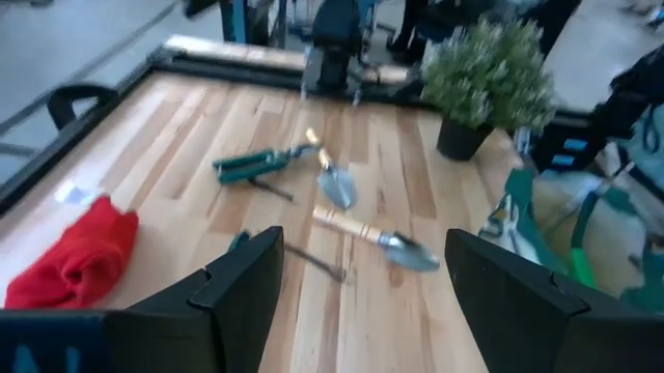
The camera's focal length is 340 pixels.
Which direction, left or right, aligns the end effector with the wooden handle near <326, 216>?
left

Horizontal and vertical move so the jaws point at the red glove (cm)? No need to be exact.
left by 24 cm, then down by 12 cm

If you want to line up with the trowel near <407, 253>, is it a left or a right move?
right

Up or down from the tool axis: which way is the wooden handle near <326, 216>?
down

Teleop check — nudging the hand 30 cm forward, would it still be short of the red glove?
no

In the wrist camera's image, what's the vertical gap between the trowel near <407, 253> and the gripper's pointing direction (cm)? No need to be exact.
down by 17 cm

